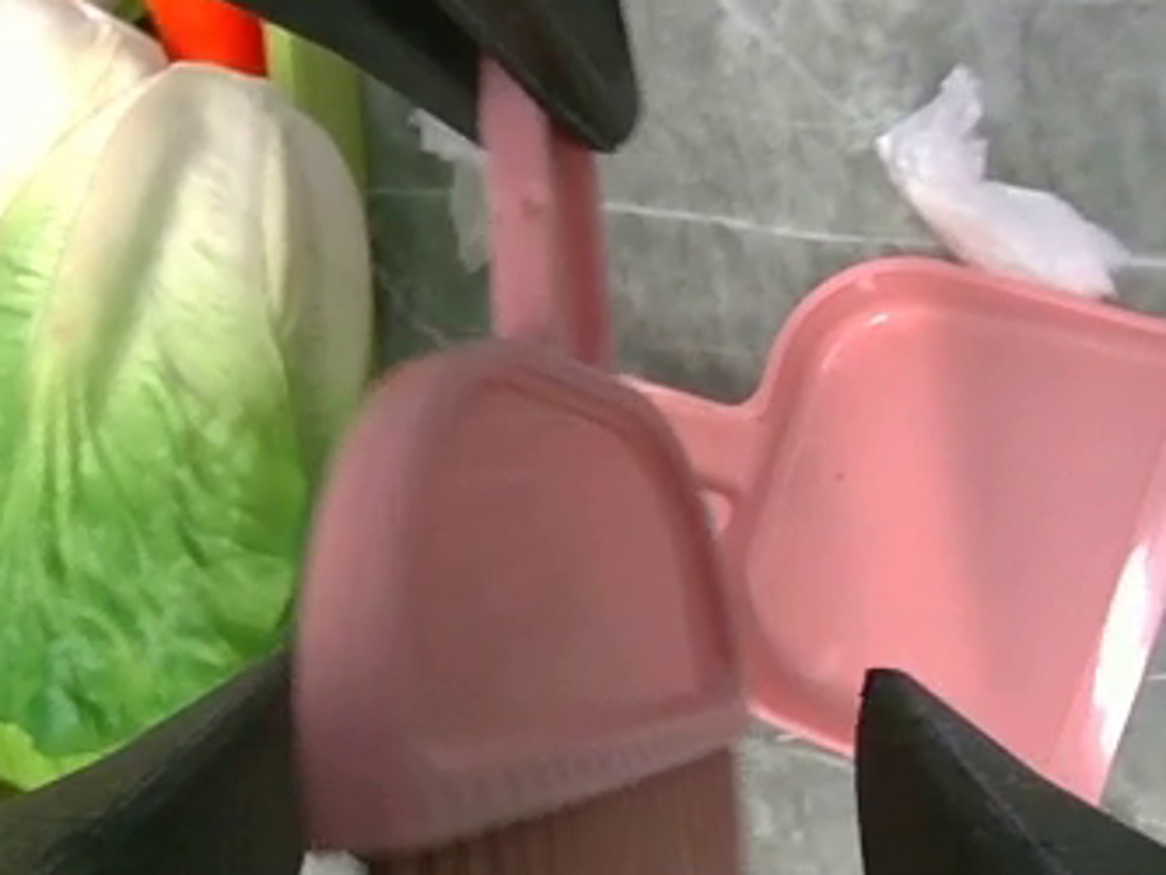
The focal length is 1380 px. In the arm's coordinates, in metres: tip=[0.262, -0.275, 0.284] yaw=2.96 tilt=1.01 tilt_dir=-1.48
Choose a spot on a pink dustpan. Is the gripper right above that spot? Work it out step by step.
Pink dustpan: pixel (964, 474)
Going straight down, the gripper lands at: (992, 666)
Error right in the image ≈ -0.007 m
Error up in the image ≈ 0.056 m
Image right, in the arm's axes = (cos(yaw), sin(yaw)) = (cos(2.96), sin(2.96)) = (-0.984, 0.181)
Image up, in the arm's axes = (-sin(yaw), cos(yaw)) = (-0.181, -0.984)
Move = error right · image right + error up · image up = -0.007 · (-0.984, 0.181) + 0.056 · (-0.181, -0.984) = (-0.003, -0.056) m
New position = tip + move = (0.262, -0.275) + (-0.003, -0.056) = (0.259, -0.331) m
Length of the move = √((-0.003)² + (-0.056)²) = 0.056 m
Lined up (within 0.02 m)? 0.056 ≥ 0.02, so no
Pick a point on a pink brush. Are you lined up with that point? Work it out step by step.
Pink brush: pixel (519, 659)
Going straight down, the gripper lands at: (992, 666)
Error right in the image ≈ -0.007 m
Error up in the image ≈ 0.004 m
Image right, in the arm's axes = (cos(yaw), sin(yaw)) = (cos(2.96), sin(2.96)) = (-0.984, 0.181)
Image up, in the arm's axes = (-sin(yaw), cos(yaw)) = (-0.181, -0.984)
Move = error right · image right + error up · image up = -0.007 · (-0.984, 0.181) + 0.004 · (-0.181, -0.984) = (0.006, -0.005) m
New position = tip + move = (0.262, -0.275) + (0.006, -0.005) = (0.268, -0.280) m
Length of the move = √(0.006² + (-0.005)²) = 0.008 m
Lined up (within 0.02 m)? 0.008 < 0.02, so yes
